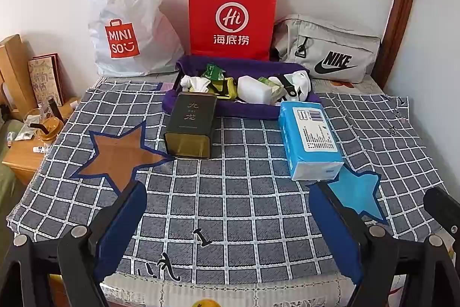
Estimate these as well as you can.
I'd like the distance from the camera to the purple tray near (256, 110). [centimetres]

48.4 centimetres

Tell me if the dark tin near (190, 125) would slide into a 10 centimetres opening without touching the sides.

Yes

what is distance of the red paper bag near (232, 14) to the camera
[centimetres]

55.6 centimetres

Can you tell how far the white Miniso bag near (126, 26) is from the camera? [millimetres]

473 millimetres

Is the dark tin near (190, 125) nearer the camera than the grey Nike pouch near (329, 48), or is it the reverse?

The dark tin

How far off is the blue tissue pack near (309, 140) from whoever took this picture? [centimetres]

38.0 centimetres

